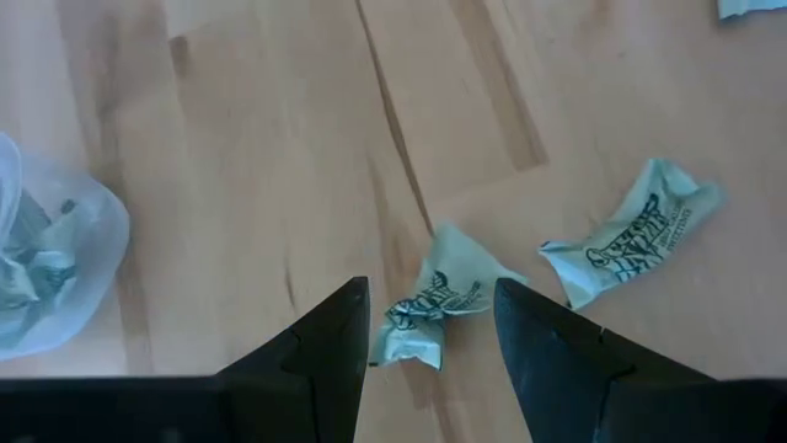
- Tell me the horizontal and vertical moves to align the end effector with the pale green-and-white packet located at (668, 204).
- Right 68 mm / up 22 mm
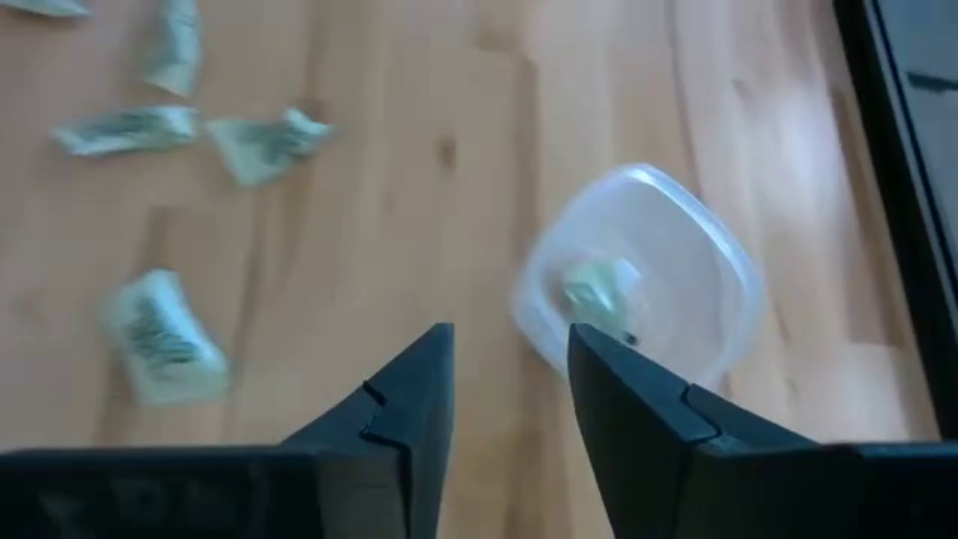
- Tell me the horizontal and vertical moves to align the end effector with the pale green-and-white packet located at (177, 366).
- Left 120 mm / down 40 mm
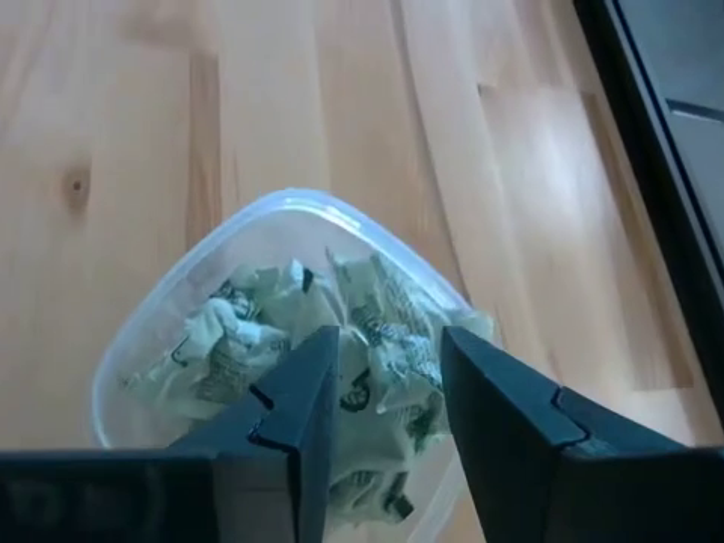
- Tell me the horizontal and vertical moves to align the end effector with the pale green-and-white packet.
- Left 30 mm / up 7 mm
